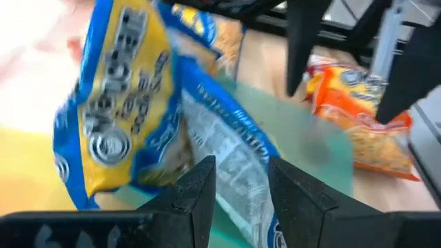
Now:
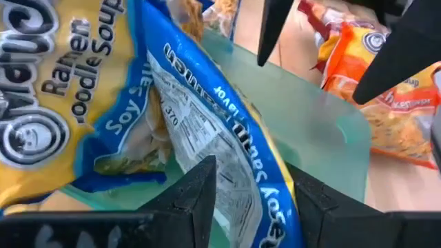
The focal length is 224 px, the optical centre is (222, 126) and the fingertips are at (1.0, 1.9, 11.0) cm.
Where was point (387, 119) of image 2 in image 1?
[369, 138]
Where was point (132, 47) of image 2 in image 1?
[171, 87]
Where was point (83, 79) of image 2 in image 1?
[141, 108]
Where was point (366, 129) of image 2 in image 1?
[353, 147]
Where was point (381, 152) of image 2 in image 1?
[368, 167]
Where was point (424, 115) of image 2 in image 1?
[400, 134]
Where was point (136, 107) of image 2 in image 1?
[171, 130]
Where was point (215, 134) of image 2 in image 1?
[234, 147]
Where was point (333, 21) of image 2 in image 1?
[317, 63]
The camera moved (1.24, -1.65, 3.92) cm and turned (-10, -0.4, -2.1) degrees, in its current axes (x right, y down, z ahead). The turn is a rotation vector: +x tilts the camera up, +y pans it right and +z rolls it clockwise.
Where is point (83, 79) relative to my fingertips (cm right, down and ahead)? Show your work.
Same point in image 1: (141, 108)
Lens distortion: small
Without the rotation = (141, 108) rotated by (10, 0.4, 2.1) degrees = (142, 65)
Shift in x = 142 - 83 = 59 px
Pixels from centre = 142 - 222 = -80 px
Depth = (focal length * move right - pixels from centre * move ahead) / shift = (224 * 1.24 - (-80) * 3.92) / 59 = (277.76 - (-313.6)) / 59 = 591.36 / 59 = 10.0 cm
Right of the camera = (x - centre x) * depth / focal length = (83 - 222) * 10.0 / 224 = -6.2 cm
Down from the camera = (y - centre y) * depth / focal length = (79 - 126) * 10.0 / 224 = -2.1 cm
From the fingertips = (right, down, depth) - fingertips = (-6.2, -2.1, 10.0) - (1.0, 1.9, 11.0) = (-7.2, -4.0, -1.0) cm
Would the fingertips close on that exact spot? no
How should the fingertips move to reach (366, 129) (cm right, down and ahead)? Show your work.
Same point in image 1: (353, 147)
Lens distortion: small
Without the rotation = (353, 147) rotated by (10, 0.4, 2.1) degrees = (355, 113)
Shift in y = 113 - 129 = -16 px
Pixels from centre = 113 - 126 = -13 px
Depth = (focal length * move down - pixels from centre * move ahead) / shift = (224 * (-1.65) - (-13) * 3.92) / (-16) = (-369.6 - (-50.96)) / (-16) = -318.64 / (-16) = 19.9 cm
Right of the camera: about 13.0 cm
Down from the camera: about 0.3 cm
From the fingertips = (right, down, depth) - fingertips = (13.0, 0.3, 19.9) - (1.0, 1.9, 11.0) = (12.0, -1.6, 8.9) cm
Would the fingertips close on that exact spot? no
